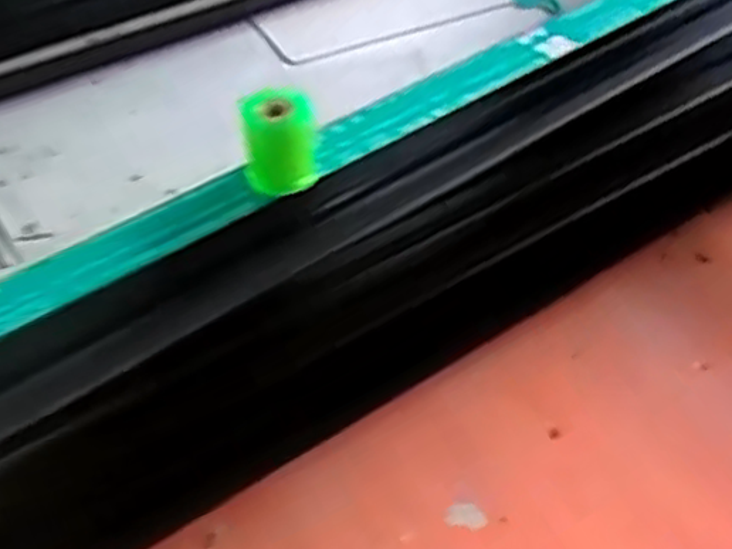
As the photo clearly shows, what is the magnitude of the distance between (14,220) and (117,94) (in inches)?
10.78

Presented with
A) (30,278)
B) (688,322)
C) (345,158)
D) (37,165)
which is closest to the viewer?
(30,278)

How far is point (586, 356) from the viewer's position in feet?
3.01

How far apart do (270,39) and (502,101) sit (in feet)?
2.45

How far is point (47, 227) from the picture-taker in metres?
1.08

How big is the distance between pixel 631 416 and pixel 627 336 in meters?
0.10

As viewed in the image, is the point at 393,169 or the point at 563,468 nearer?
the point at 393,169

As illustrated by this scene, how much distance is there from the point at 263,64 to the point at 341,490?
29.88 inches

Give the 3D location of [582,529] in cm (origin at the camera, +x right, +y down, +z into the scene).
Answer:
(19.0, 22.4, 79.7)

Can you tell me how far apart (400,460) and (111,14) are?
31.11 inches

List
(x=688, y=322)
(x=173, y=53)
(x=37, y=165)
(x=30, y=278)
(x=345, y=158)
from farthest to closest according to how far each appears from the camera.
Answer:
1. (x=173, y=53)
2. (x=37, y=165)
3. (x=688, y=322)
4. (x=345, y=158)
5. (x=30, y=278)

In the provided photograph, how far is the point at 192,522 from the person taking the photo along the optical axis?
0.79 meters

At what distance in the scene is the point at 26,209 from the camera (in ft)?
3.63

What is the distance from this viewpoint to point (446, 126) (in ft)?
2.25

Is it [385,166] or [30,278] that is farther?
[385,166]

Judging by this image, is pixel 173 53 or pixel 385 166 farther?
pixel 173 53

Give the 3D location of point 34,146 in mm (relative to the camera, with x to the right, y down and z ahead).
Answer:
(-436, -168, 1160)

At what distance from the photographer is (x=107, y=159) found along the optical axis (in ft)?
3.88

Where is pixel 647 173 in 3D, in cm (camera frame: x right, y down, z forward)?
(28.6, -10.2, 91.1)

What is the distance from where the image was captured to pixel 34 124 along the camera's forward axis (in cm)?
118.2

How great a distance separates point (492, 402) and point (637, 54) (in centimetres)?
35.4

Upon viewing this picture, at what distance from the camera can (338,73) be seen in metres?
1.36

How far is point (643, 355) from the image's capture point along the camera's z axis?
3.019 ft
